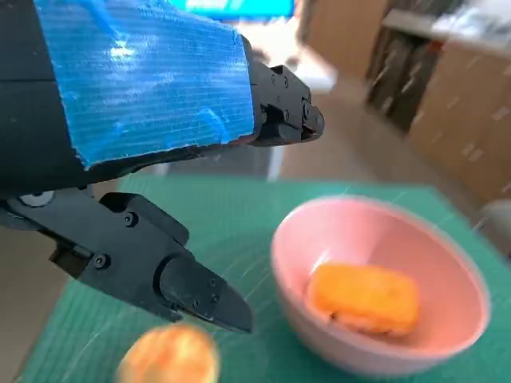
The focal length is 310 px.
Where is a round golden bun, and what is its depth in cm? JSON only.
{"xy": [174, 353], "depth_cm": 25.1}
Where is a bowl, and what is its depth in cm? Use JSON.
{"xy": [350, 230], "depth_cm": 36.0}
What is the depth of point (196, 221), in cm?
45.0
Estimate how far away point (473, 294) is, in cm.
28.1
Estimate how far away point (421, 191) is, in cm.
59.5
